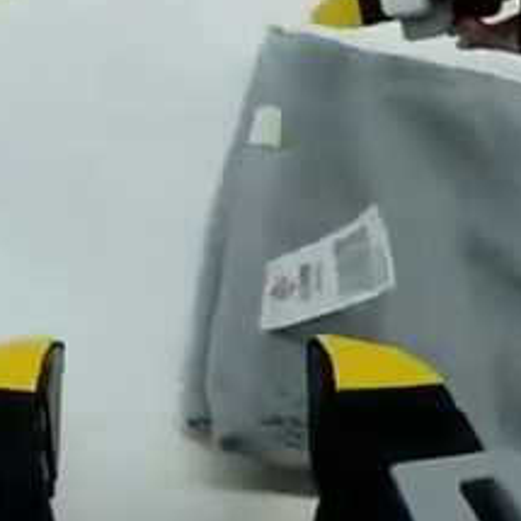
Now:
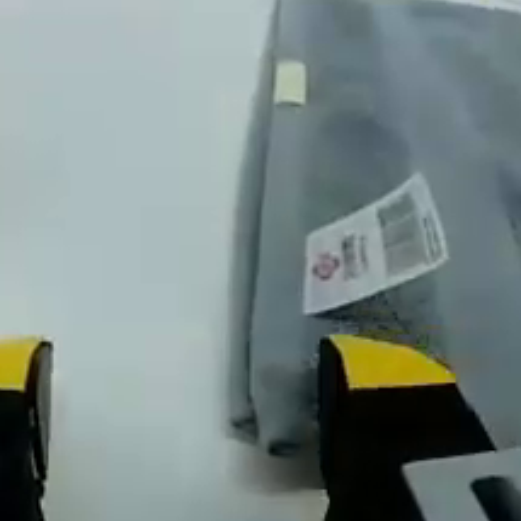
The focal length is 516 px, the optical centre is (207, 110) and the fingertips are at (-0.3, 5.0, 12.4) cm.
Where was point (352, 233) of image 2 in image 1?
[310, 261]
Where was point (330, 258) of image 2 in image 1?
[288, 282]
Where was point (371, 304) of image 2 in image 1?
[323, 323]
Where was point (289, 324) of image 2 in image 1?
[247, 338]
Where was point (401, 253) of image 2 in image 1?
[352, 279]
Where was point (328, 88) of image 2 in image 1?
[300, 133]
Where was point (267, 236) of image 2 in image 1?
[232, 260]
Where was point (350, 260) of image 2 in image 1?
[305, 284]
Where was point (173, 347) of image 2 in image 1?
[139, 352]
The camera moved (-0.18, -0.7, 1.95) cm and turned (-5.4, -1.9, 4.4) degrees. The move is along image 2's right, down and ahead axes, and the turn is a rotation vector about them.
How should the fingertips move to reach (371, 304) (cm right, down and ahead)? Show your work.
Same point in image 1: (323, 323)
Lens distortion: noticeable, but triangulation still works here
With the camera's turn undone = (323, 323) rotated by (5.4, 1.9, -4.4) degrees = (351, 260)
Parallax in y = 260 - 304 = -44 px
Pixels from centre = 260 - 110 = 150 px
Depth = (focal length * move down - pixels from centre * move ahead) / parallax = (516 * (-0.7) - 150 * 1.95) / (-44) = (-361.2 - 292.5) / (-44) = -653.7 / (-44) = 14.9 cm
Right of the camera ≈ 5.2 cm
Down from the camera ≈ 6.1 cm
Offset = (right, down, depth) - fingertips = (5.2, 6.1, 14.9) - (-0.3, 5.0, 12.4) = (5.5, 1.1, 2.5) cm
Between the fingers? no
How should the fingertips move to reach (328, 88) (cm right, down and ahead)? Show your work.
Same point in image 1: (300, 133)
Lens distortion: too large to triangulate
Estimated depth ≈ 26.4 cm
Right of the camera = (x - centre x) * depth / focal length = (328 - 207) * 26.4 / 516 = 6.2 cm
Down from the camera = (y - centre y) * depth / focal length = (88 - 110) * 26.4 / 516 = -1.1 cm
Offset = (right, down, depth) - fingertips = (6.2, -1.1, 26.4) - (-0.3, 5.0, 12.4) = (6.5, -6.1, 14.0) cm
Between the fingers? no
